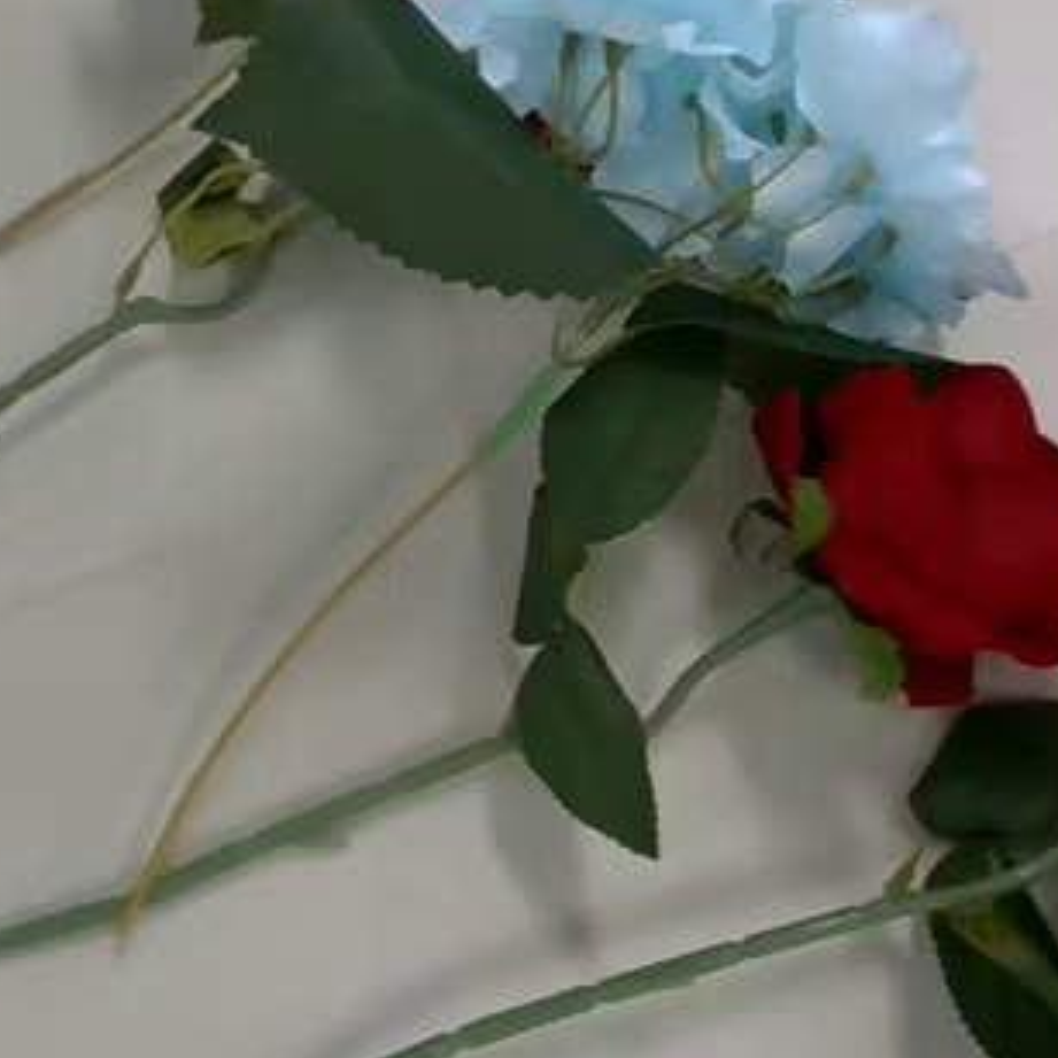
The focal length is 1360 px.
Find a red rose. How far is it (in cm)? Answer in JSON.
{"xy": [956, 518], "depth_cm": 28.7}
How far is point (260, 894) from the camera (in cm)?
32.7
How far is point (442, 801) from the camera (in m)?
0.34
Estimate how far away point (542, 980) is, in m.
0.32
